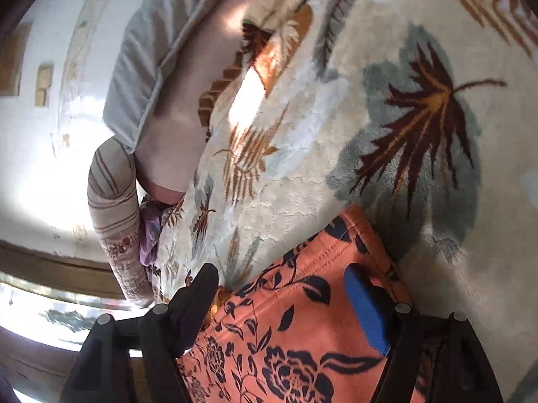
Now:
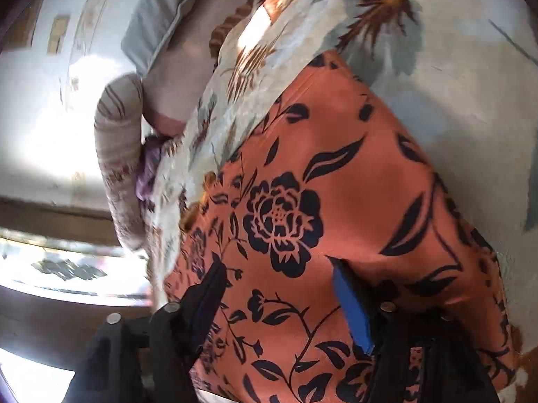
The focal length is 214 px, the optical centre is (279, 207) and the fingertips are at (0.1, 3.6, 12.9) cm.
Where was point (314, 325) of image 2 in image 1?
out of view
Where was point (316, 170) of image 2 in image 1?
[332, 365]
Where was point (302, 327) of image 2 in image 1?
out of view
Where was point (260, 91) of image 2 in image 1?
[262, 205]
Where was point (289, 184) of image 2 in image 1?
[307, 361]
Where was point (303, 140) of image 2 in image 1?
[321, 328]
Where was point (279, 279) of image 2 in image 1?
out of view
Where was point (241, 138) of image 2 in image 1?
[246, 256]
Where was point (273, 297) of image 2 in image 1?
out of view
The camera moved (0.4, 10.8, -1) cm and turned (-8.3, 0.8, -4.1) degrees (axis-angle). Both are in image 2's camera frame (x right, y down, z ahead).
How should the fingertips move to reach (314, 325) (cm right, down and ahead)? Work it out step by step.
In image 1: out of view, so can't triangulate
Estimated depth ≈ 11.0 cm
Right of the camera ≈ 2.0 cm
Down from the camera ≈ 6.8 cm
Offset = (right, down, depth) - fingertips = (2.0, 6.8, 11.0) - (0.1, 3.6, 12.9) = (1.9, 3.2, -1.9) cm
Between the fingers? no
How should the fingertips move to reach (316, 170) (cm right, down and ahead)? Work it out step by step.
In image 1: (332, 365)
Lens distortion: too large to triangulate
Estimated depth ≈ 12.4 cm
Right of the camera = (x - centre x) · depth / focal length = (316 - 279) · 12.4 / 214 = 2.1 cm
Down from the camera = (y - centre y) · depth / focal length = (170 - 207) · 12.4 / 214 = -2.1 cm
Offset = (right, down, depth) - fingertips = (2.1, -2.1, 12.4) - (0.1, 3.6, 12.9) = (2.0, -5.7, -0.5) cm
Between the fingers? no
